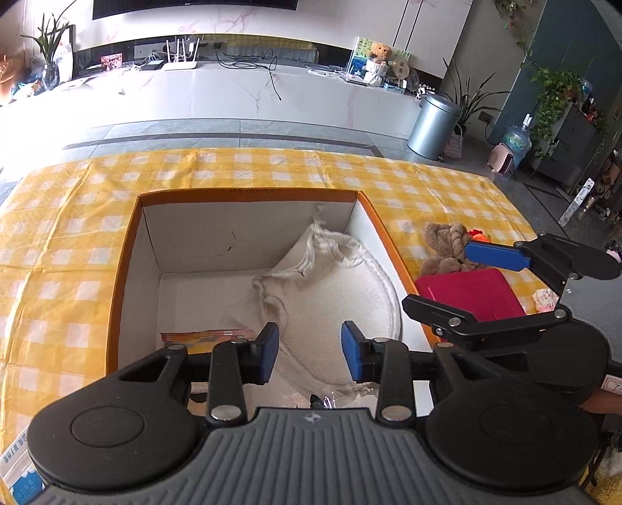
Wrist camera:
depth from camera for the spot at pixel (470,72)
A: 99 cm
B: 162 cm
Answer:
B
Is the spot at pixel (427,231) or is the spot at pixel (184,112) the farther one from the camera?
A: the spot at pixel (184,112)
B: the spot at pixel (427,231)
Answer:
A
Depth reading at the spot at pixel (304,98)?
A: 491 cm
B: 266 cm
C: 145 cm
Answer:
C
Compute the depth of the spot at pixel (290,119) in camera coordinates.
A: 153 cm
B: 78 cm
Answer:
A
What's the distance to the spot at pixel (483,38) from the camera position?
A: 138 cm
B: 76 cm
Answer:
A
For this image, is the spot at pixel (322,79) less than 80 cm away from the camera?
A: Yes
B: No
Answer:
B
